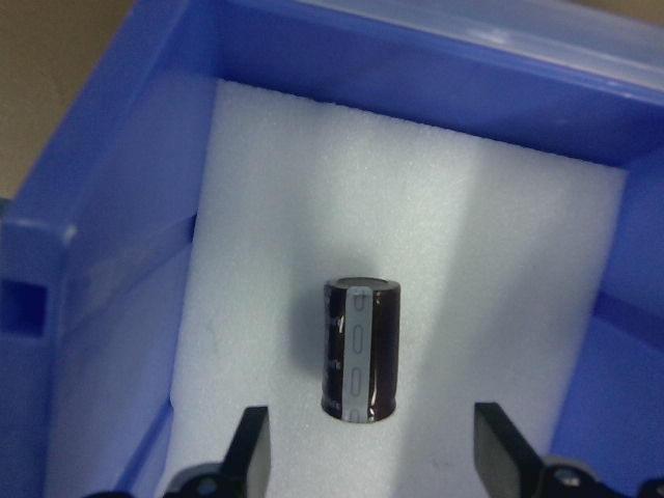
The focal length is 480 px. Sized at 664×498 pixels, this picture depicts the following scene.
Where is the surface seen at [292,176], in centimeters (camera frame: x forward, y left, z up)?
(20.6, 2.0, 3.0)

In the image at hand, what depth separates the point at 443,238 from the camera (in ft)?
0.706

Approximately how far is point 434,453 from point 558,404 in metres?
0.066

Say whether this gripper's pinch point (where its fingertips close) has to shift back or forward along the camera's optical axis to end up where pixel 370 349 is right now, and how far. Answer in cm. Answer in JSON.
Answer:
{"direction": "forward", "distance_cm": 2.7}

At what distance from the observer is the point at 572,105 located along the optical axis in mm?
174

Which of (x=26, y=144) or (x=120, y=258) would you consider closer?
(x=120, y=258)

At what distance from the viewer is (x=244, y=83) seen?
0.652ft

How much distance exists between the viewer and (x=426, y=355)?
0.733ft

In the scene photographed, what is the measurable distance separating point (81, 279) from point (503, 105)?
0.154 metres

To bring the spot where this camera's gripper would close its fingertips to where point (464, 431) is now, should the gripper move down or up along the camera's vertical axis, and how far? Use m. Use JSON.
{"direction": "down", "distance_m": 0.030}

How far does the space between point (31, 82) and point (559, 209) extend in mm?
234

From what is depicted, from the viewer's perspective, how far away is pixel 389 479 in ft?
0.771

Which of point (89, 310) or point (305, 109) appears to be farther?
point (305, 109)

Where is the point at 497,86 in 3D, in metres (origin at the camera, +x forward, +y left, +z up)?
(0.170, -0.056, 0.057)

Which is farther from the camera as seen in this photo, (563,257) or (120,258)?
(563,257)

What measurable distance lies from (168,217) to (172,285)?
0.117ft

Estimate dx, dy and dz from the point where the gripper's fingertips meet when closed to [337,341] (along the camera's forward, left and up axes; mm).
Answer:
(28, 11, 22)

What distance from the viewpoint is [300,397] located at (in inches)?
8.84

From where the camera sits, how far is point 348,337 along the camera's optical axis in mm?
186

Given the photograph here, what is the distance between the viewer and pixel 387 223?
212 millimetres

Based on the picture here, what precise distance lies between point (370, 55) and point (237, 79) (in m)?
0.062

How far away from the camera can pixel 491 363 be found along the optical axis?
0.746 ft

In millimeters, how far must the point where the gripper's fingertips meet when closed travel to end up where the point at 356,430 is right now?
76

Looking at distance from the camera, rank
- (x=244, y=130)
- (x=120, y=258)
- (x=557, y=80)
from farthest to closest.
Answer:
(x=244, y=130) → (x=557, y=80) → (x=120, y=258)

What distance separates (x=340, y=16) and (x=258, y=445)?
0.426 ft

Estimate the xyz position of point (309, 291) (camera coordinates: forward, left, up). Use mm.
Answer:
(215, 13, -20)

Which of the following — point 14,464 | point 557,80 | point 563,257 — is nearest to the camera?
point 14,464
